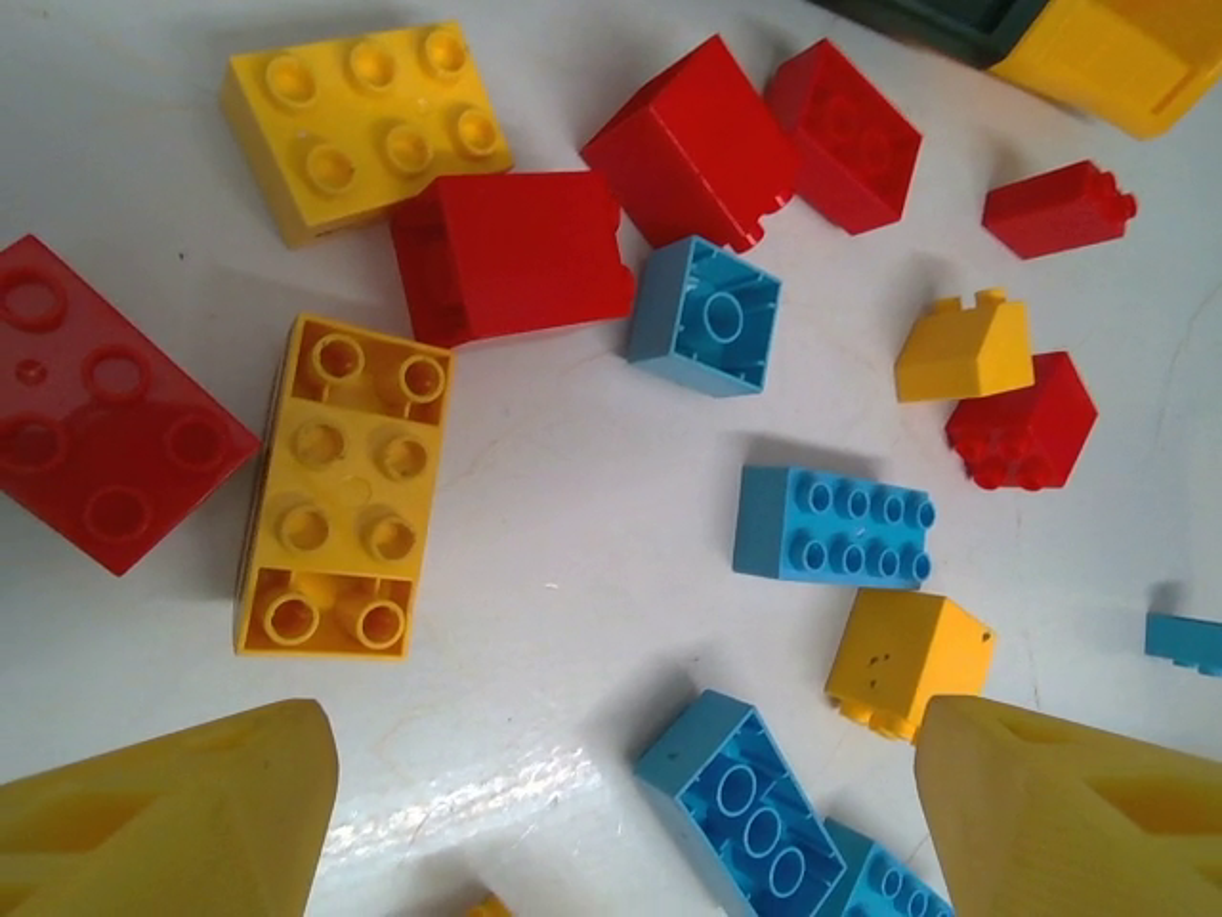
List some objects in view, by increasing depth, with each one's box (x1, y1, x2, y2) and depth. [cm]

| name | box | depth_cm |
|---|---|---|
| red toy brick | [0, 235, 260, 575] | 12.2 |
| yellow toy brick | [237, 315, 451, 659] | 14.1 |
| yellow toy brick | [220, 23, 512, 246] | 14.2 |
| red toy brick | [391, 172, 634, 348] | 14.5 |
| red toy brick | [582, 36, 798, 252] | 17.4 |
| blue toy brick | [628, 237, 781, 397] | 18.8 |
| blue toy brick | [636, 690, 844, 917] | 18.8 |
| blue toy brick | [733, 466, 936, 588] | 20.8 |
| red toy brick | [766, 40, 922, 235] | 22.0 |
| yellow toy brick | [825, 588, 995, 741] | 22.7 |
| yellow toy brick | [895, 288, 1035, 403] | 24.5 |
| red toy brick | [945, 352, 1098, 491] | 25.3 |
| red toy brick | [981, 160, 1138, 260] | 26.3 |
| yellow toy brick | [991, 0, 1222, 139] | 27.8 |

